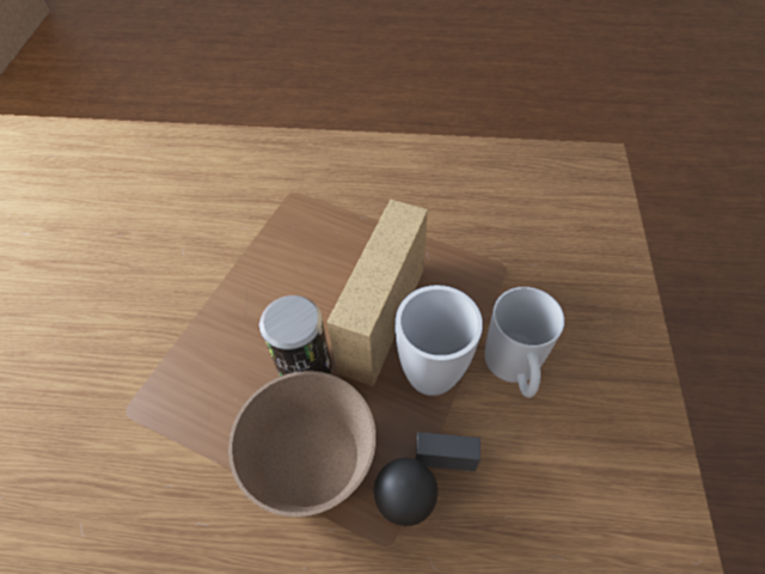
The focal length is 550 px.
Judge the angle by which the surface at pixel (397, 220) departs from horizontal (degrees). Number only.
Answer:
0
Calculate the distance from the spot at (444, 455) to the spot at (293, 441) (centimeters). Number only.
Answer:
17.4
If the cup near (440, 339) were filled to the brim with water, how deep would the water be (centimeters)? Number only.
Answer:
12.4
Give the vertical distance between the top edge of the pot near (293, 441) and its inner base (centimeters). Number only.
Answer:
6.2
